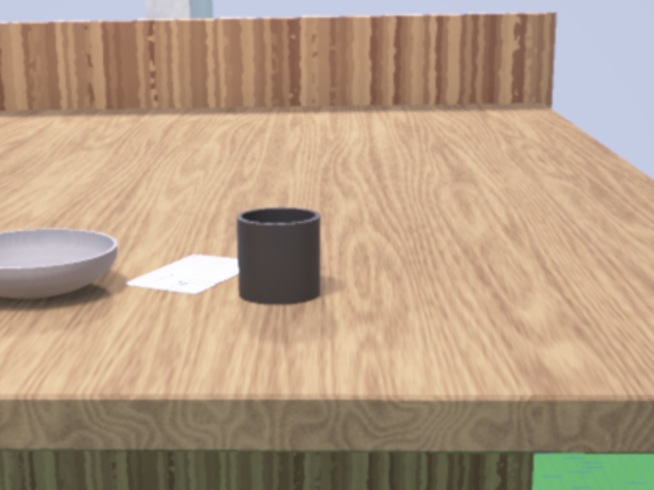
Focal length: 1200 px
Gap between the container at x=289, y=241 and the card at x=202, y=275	2.2 cm
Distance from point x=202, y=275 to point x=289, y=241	9.9 cm
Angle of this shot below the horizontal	13°
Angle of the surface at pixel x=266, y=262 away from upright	0°
